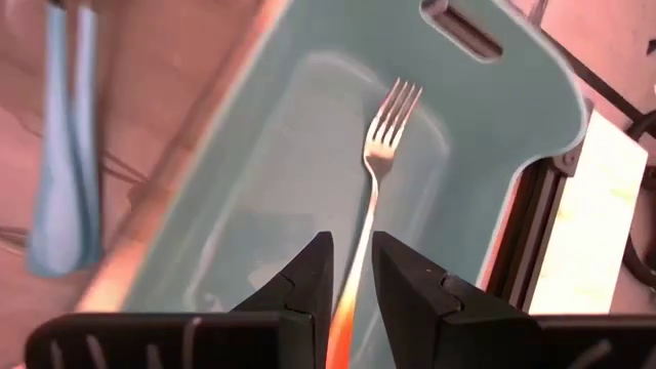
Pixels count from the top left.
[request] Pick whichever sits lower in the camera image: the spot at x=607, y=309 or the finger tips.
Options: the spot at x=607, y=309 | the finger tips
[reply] the spot at x=607, y=309
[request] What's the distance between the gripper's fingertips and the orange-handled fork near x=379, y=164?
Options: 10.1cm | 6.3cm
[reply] 10.1cm
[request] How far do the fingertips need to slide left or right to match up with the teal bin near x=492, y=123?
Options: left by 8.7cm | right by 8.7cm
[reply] right by 8.7cm
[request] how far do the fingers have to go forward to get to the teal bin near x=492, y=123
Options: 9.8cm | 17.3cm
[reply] 9.8cm
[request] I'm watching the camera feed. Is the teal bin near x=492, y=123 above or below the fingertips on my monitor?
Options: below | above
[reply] above
